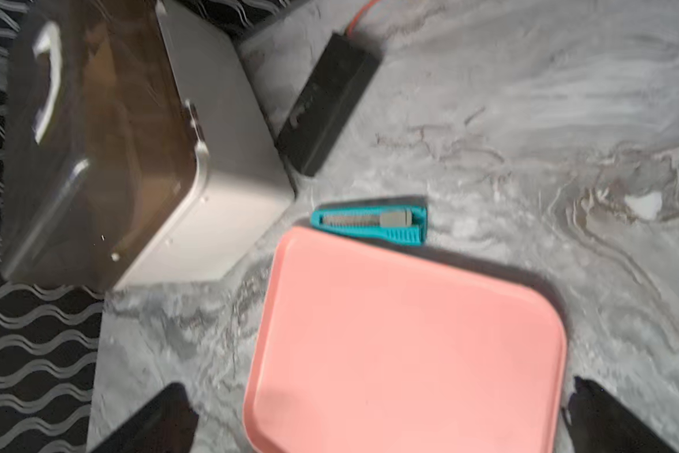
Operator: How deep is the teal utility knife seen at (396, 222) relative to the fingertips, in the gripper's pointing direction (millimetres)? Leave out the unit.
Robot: 241
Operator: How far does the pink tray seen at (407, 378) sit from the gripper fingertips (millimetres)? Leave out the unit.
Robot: 262
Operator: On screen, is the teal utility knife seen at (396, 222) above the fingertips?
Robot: yes
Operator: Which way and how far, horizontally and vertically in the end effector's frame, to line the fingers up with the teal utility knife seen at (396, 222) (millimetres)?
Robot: right 8 and down 99
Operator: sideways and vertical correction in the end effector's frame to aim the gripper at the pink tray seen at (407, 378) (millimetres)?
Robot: right 18 and down 201
